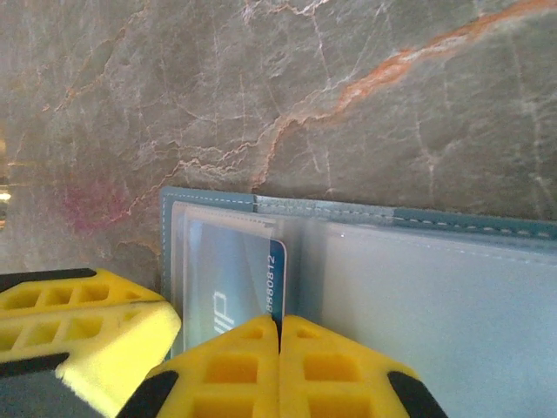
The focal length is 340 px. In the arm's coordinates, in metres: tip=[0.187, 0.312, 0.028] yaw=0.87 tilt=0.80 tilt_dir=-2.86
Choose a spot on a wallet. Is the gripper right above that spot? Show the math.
Wallet: at (449, 293)
Where the gripper would land: (310, 320)
Offset right in the picture ~ 0.040 m
Offset up in the picture ~ 0.017 m
Picture right, in the arm's axes = (cos(yaw), sin(yaw)) = (cos(0.87), sin(0.87)) = (0.645, 0.764)
Picture up, in the arm's axes = (-sin(yaw), cos(yaw)) = (-0.764, 0.645)
Move = offset right * picture right + offset up * picture up = 0.040 * (0.645, 0.764) + 0.017 * (-0.764, 0.645) = (0.013, 0.042) m
New position = tip + move = (0.187, 0.312) + (0.013, 0.042) = (0.200, 0.354) m
Length of the move = sqrt(0.013**2 + 0.042**2) = 0.044 m
Lined up (within 0.02 m)? 0.044 >= 0.02, so no
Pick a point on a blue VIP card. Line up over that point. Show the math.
Blue VIP card: at (235, 276)
Where the gripper would land: (310, 320)
Offset right in the picture ~ -0.022 m
Offset up in the picture ~ 0.012 m
Picture right, in the arm's axes = (cos(yaw), sin(yaw)) = (cos(0.87), sin(0.87)) = (0.645, 0.764)
Picture up, in the arm's axes = (-sin(yaw), cos(yaw)) = (-0.764, 0.645)
Move = offset right * picture right + offset up * picture up = -0.022 * (0.645, 0.764) + 0.012 * (-0.764, 0.645) = (-0.023, -0.009) m
New position = tip + move = (0.187, 0.312) + (-0.023, -0.009) = (0.164, 0.303) m
Length of the move = sqrt((-0.023)**2 + (-0.009)**2) = 0.025 m
Lined up before moving (within 0.02 m)? 0.025 >= 0.02, so no
